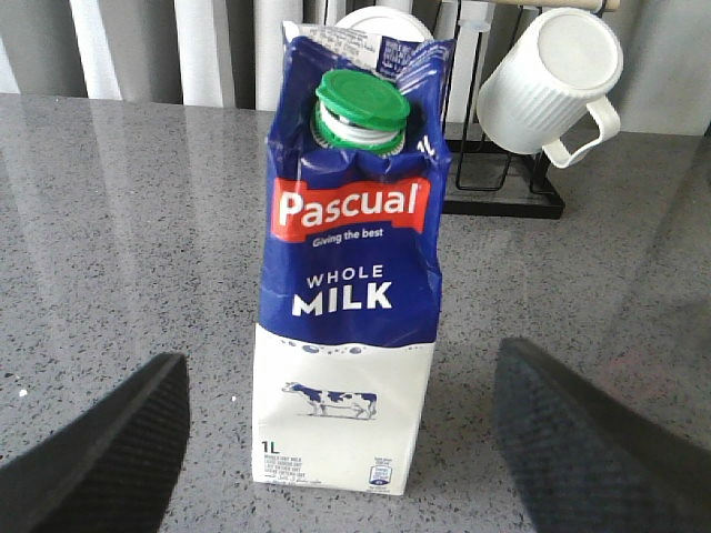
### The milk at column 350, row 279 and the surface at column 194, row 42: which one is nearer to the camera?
milk at column 350, row 279

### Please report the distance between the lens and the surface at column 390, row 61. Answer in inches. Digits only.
8.1

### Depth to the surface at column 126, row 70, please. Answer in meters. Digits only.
0.610

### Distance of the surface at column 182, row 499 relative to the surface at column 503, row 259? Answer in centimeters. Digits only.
28.8

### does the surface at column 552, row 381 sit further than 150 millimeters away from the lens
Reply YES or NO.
NO

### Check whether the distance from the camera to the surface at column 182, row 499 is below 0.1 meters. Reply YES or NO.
NO

